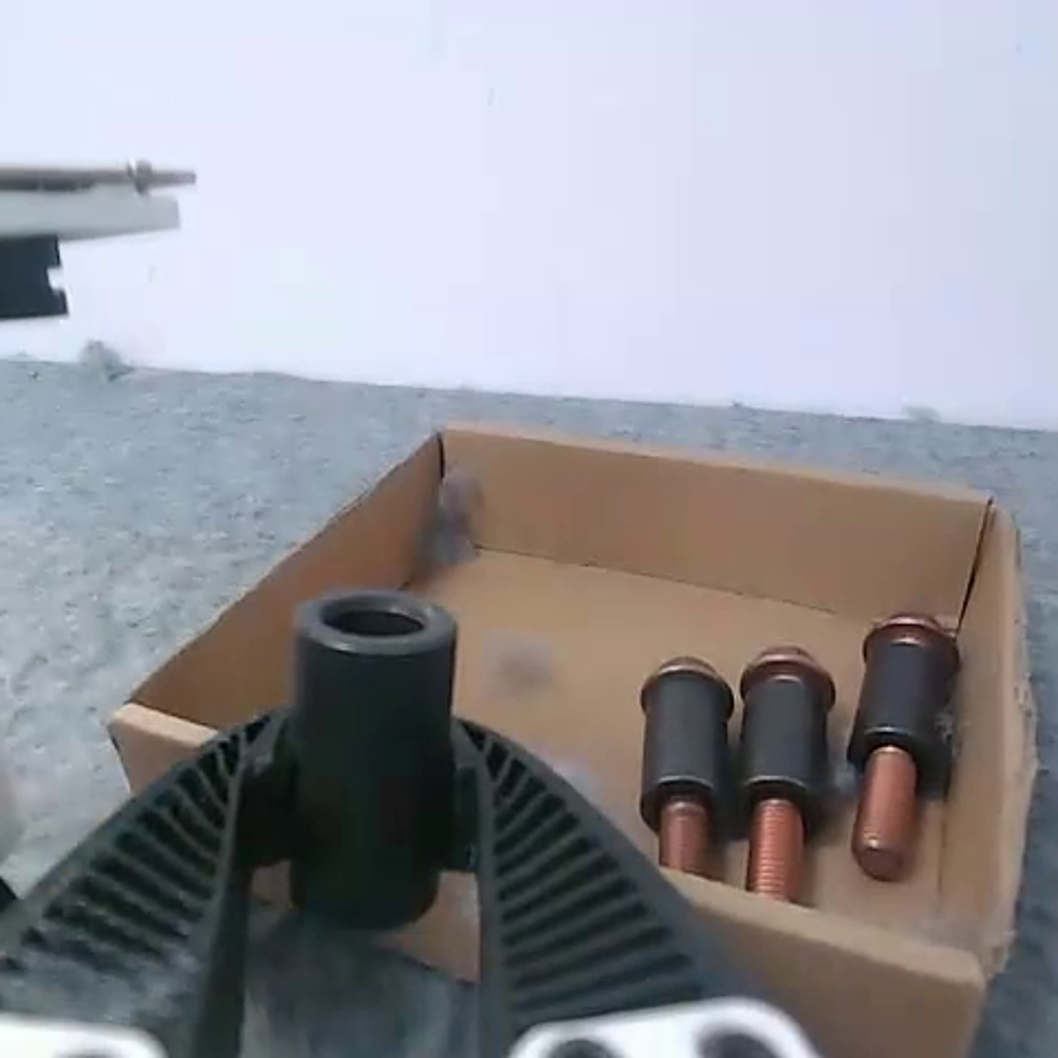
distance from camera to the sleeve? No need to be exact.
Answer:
11 cm
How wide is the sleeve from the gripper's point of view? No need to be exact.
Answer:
2 cm
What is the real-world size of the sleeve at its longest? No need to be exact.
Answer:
4 cm
